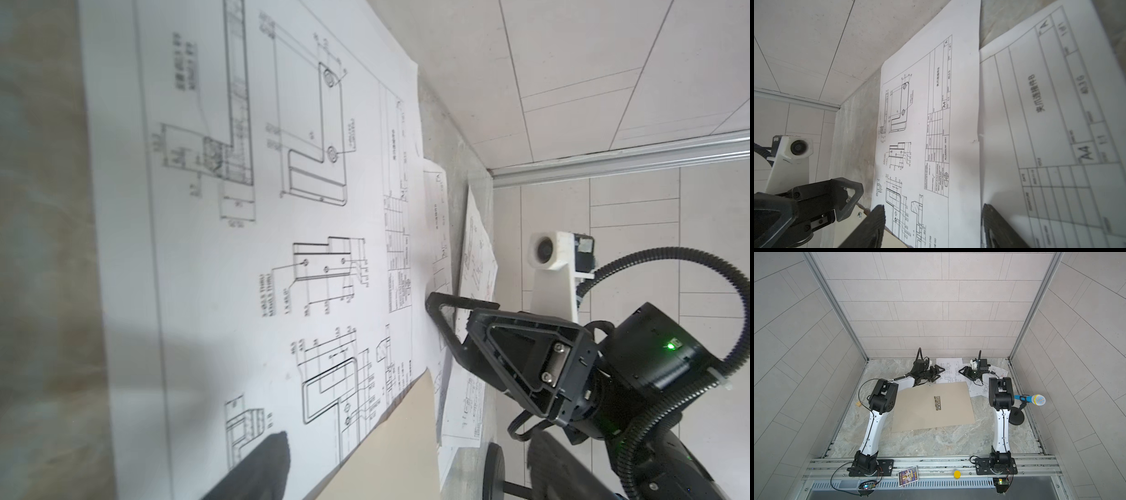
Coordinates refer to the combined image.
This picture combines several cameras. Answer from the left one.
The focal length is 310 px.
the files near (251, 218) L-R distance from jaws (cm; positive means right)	-5.9
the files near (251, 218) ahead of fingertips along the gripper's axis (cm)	5.2
